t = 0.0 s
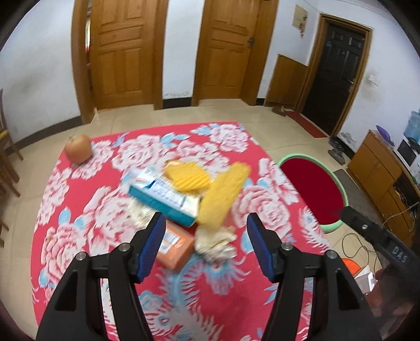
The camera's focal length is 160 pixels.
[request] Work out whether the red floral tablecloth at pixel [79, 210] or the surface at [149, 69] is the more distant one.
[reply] the surface at [149, 69]
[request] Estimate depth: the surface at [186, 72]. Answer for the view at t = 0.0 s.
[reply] about 1.519 m
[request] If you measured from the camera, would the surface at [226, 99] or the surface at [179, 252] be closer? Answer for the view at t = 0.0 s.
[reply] the surface at [179, 252]
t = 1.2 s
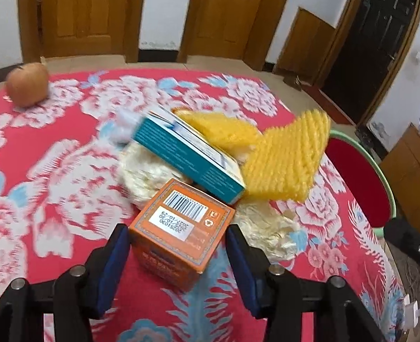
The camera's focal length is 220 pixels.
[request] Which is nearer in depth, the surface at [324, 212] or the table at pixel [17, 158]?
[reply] the table at pixel [17, 158]
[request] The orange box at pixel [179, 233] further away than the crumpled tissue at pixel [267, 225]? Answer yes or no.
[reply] no
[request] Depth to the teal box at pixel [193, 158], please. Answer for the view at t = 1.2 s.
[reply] about 0.145 m
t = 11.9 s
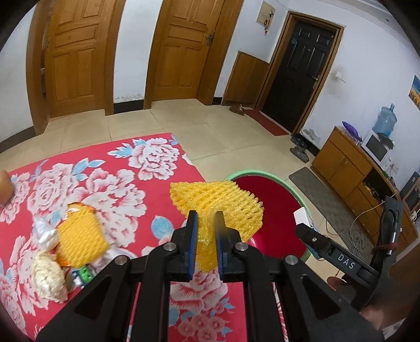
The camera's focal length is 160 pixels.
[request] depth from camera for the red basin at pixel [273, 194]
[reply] about 0.398 m
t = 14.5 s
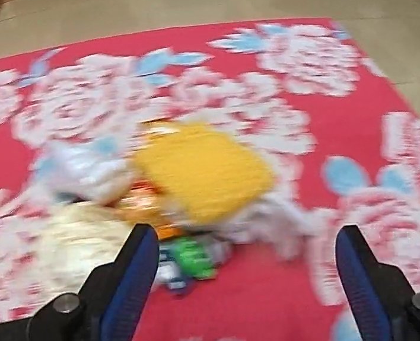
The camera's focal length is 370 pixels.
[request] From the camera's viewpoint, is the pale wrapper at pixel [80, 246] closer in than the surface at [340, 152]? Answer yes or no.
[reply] yes
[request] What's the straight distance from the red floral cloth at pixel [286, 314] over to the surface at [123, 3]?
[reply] about 1.698 m
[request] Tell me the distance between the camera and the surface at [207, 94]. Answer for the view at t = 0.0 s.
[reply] about 2.047 m
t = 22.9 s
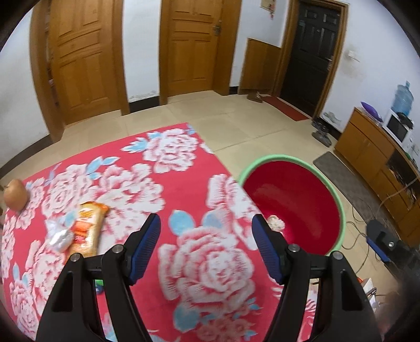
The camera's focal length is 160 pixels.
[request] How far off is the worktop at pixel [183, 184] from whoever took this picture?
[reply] about 0.254 m
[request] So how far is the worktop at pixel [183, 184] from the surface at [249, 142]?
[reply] about 1.162 m
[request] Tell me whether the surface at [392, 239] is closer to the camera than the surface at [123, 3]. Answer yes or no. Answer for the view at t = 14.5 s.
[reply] yes
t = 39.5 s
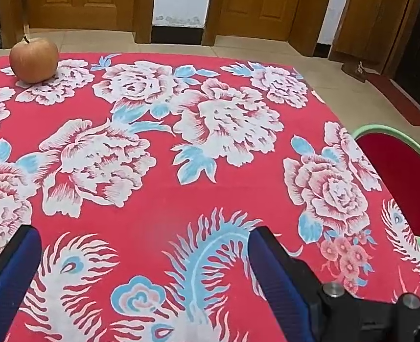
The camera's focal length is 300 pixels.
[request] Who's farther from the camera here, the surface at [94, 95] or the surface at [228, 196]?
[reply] the surface at [94, 95]
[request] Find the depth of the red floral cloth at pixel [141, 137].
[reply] about 0.319 m
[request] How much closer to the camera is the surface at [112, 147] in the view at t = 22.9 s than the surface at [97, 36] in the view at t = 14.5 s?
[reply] 1.098 m
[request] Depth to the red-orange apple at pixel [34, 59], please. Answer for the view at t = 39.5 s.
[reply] about 0.321 m
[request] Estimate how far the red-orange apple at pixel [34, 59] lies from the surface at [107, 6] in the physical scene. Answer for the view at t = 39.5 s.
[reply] about 1.763 m
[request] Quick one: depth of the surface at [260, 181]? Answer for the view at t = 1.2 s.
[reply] about 0.149 m
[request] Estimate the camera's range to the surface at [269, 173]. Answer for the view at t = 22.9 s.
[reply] about 0.348 m
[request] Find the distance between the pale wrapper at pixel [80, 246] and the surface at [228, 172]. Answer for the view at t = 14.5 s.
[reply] about 0.084 m
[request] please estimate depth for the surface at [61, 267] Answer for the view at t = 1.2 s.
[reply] about 0.123 m
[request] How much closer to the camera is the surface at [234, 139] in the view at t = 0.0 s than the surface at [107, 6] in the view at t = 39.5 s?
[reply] 1.312 m
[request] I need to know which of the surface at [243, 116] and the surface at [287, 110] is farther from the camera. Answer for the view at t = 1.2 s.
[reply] the surface at [287, 110]
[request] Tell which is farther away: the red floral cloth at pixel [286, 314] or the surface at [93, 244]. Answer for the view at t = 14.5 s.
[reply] the red floral cloth at pixel [286, 314]
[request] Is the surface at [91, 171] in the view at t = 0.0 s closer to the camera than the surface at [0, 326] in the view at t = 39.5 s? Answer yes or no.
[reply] no
